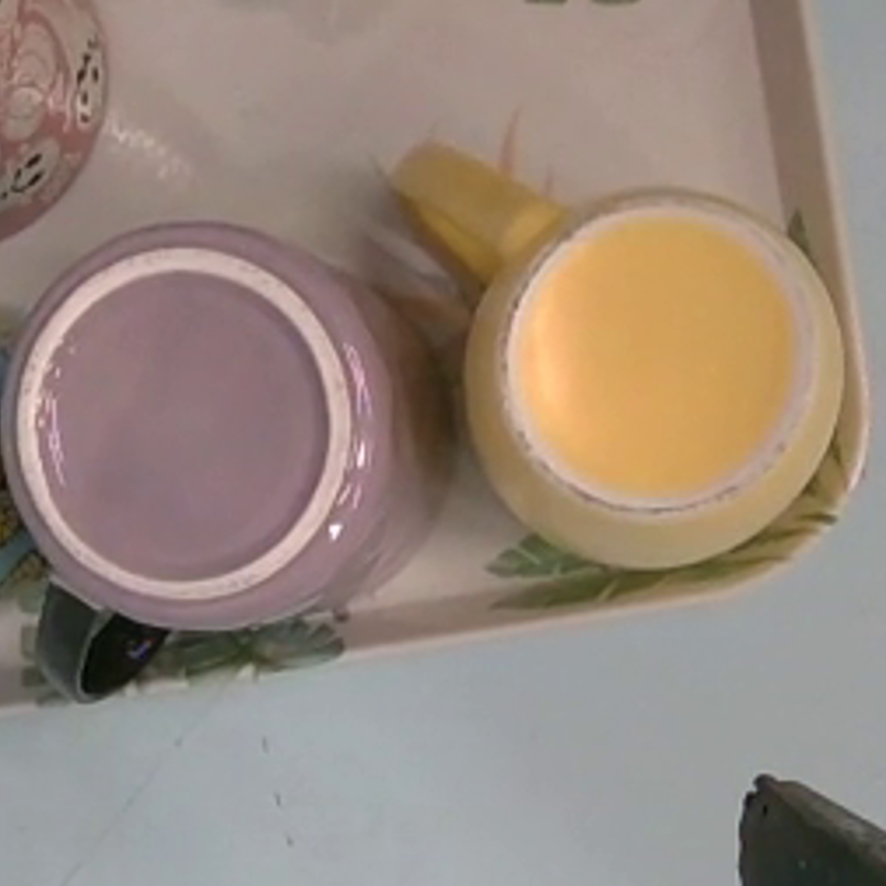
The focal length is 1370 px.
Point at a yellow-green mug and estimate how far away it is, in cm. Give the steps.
Position in the image: (660, 365)
Opposite edges: (465, 382), (817, 275)
Apparent span = sqrt((817 - 465)**2 + (382 - 275)**2) = 368 px
Real span ~ 6.5 cm
Distance from the camera = focal length * real span / apparent span = 1370 * 6.5 / 368 = 24.2 cm
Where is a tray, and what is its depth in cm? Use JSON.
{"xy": [572, 8], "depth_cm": 33.6}
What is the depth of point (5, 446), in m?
0.28
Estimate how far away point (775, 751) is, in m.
0.34
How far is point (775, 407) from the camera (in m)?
0.24
